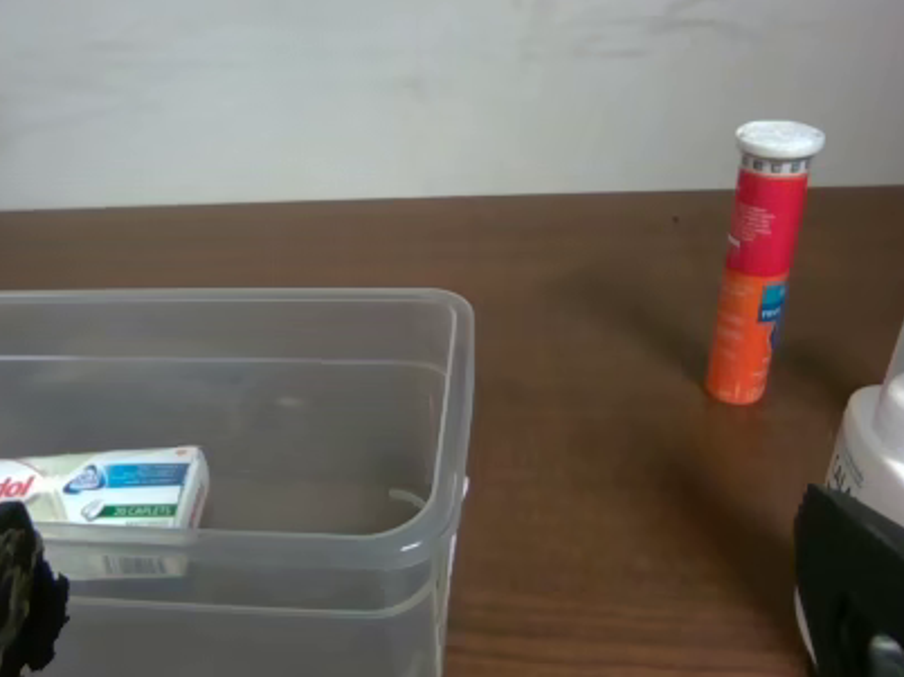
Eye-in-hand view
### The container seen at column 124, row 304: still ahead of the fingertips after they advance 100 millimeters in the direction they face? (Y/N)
Y

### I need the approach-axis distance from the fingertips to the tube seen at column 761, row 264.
Looking down the gripper's axis, the fingertips are behind the tube seen at column 761, row 264 by 233 millimeters.

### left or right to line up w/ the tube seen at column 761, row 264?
Compared with the jaws, the tube seen at column 761, row 264 is off to the right.

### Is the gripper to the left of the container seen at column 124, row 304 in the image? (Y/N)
N

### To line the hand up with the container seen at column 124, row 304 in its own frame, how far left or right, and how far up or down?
The in-plane displacement from the gripper axis to the container seen at column 124, row 304 amounts to 115 millimeters to the left and 72 millimeters down.

